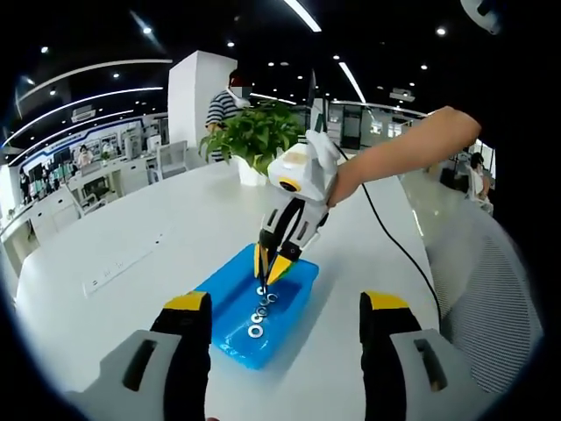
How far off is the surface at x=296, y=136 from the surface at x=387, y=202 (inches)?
15.9
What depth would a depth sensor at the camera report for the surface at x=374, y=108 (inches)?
189.7
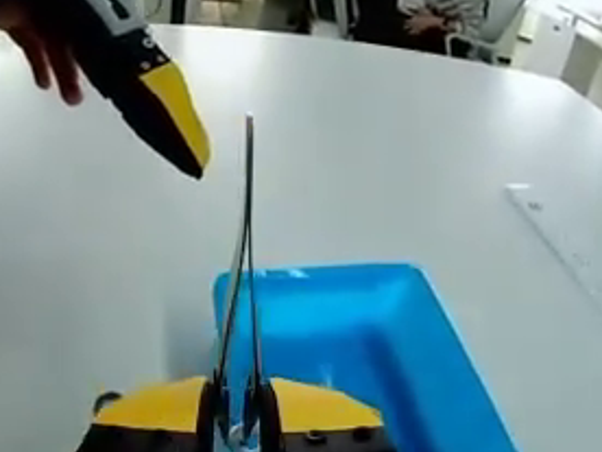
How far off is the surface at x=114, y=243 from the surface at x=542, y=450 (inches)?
12.5
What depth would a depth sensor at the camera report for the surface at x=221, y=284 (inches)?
8.9
